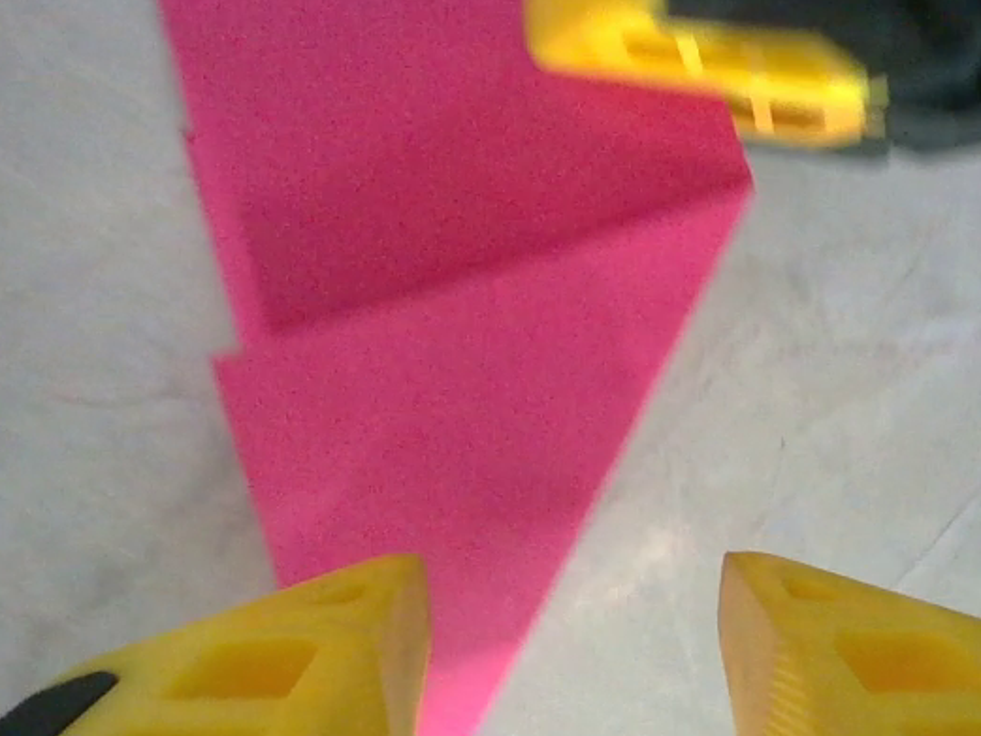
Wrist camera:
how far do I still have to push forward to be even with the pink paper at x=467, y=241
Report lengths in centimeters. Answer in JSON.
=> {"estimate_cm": 6.6}
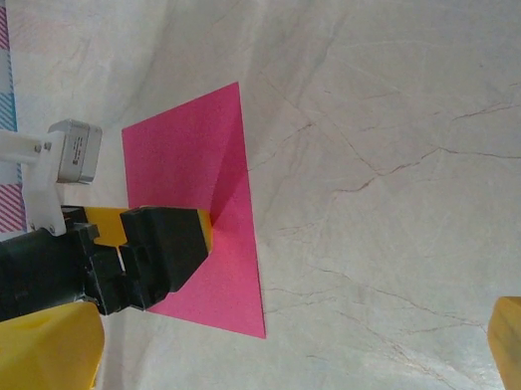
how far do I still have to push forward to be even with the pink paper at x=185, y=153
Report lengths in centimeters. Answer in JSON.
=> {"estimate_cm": 24.4}
